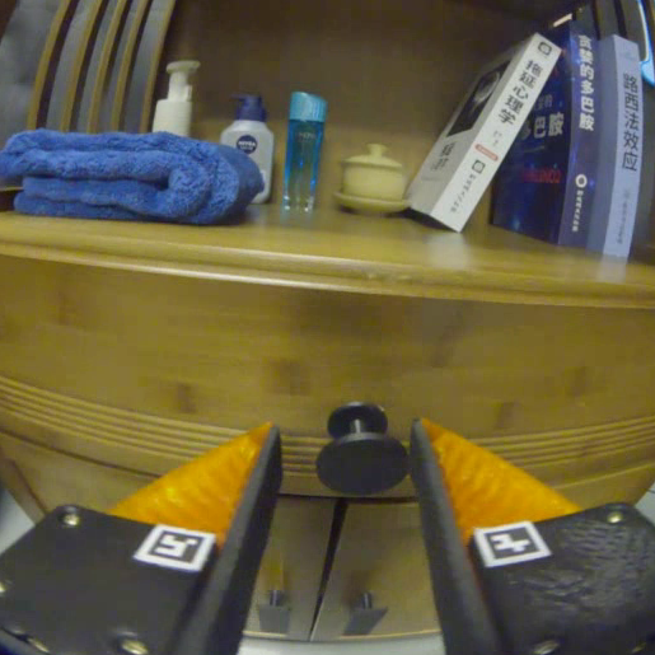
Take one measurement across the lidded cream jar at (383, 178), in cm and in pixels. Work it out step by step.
Real size ≈ 7.0 cm
Opposite edges: (340, 176), (408, 180)
Size in pixels = √((408 − 340)² + (180 − 176)²) = 68 px
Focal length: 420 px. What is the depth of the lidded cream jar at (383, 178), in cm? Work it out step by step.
Distance from the camera = focal length × real size ÷ size in pixels = 420 × 7.0 ÷ 68 = 43.2 cm
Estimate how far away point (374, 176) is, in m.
0.411
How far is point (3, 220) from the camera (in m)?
0.192
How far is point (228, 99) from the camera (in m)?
0.485
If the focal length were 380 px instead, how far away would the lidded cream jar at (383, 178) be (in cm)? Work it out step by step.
Distance from the camera = focal length × real size ÷ size in pixels = 380 × 7.0 ÷ 68 = 39.1 cm
